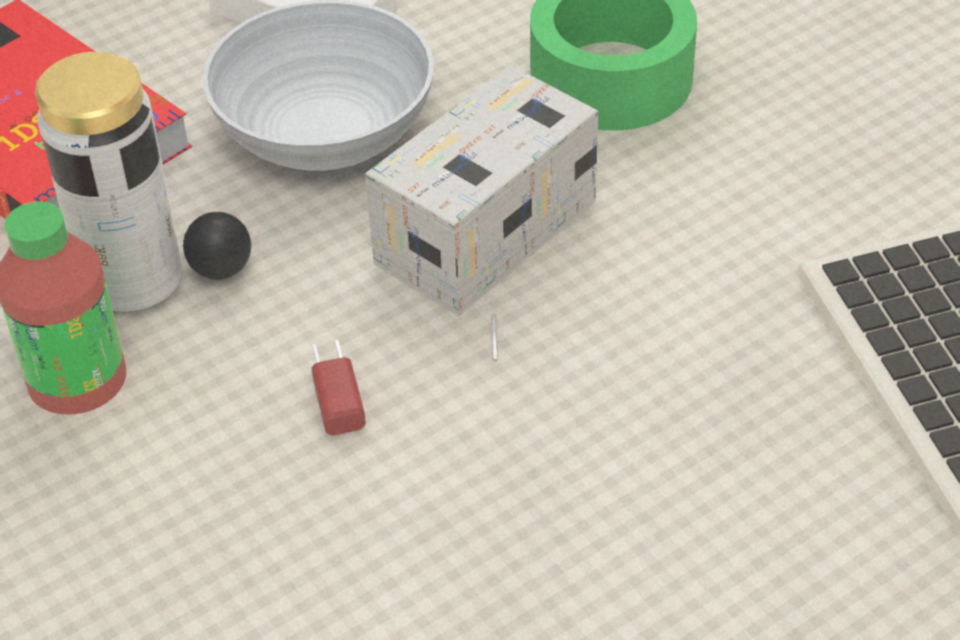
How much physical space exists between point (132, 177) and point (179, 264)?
0.090m

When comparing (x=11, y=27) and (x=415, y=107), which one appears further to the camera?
(x=11, y=27)

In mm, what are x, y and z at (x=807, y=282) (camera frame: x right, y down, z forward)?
(188, -22, 1055)

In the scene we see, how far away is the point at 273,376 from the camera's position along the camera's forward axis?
102.7 cm

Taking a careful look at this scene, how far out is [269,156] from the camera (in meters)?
1.106

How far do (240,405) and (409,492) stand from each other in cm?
11.4

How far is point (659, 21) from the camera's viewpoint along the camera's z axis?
119.4 centimetres

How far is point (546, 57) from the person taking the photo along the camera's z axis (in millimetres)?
1150

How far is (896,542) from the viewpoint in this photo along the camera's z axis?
937 mm

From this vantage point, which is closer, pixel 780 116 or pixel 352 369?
pixel 352 369

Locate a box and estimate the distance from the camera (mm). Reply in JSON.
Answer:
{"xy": [482, 188], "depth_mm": 1021}

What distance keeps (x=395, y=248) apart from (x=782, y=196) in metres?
0.243

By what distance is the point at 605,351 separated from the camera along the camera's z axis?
3.390 feet

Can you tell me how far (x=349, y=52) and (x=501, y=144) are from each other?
0.191 m

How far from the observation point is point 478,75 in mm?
1206

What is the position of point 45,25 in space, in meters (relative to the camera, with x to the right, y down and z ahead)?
(-0.286, -0.194, 1.210)

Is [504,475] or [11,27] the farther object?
[11,27]

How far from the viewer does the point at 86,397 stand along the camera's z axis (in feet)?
3.294
